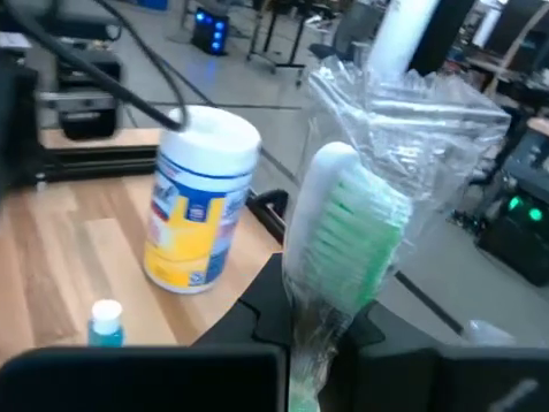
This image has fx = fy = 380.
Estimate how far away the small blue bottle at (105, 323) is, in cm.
33.1
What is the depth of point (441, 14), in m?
5.58
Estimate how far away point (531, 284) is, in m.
2.41
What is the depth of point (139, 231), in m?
0.55
